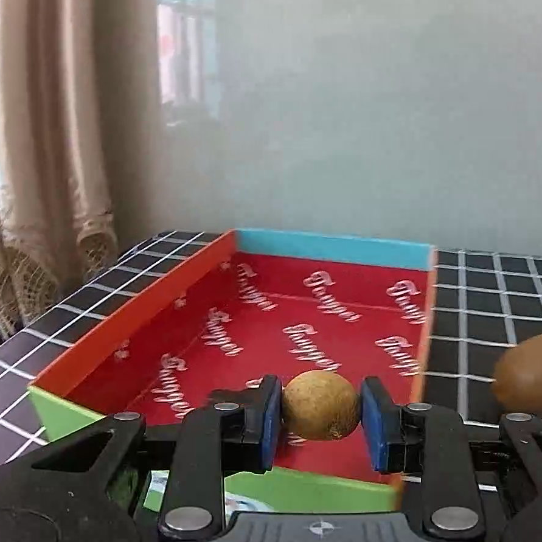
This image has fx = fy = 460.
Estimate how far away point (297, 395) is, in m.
0.13
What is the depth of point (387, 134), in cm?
51.6
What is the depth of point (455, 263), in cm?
47.3
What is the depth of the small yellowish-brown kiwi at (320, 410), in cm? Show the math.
True span ~ 2.1 cm
Edge pixels: (320, 370), (320, 440)
Span in pixels = 440 - 370 = 70 px
Distance = focal length * true span / span in pixels = 460 * 2.1 / 70 = 13.8 cm
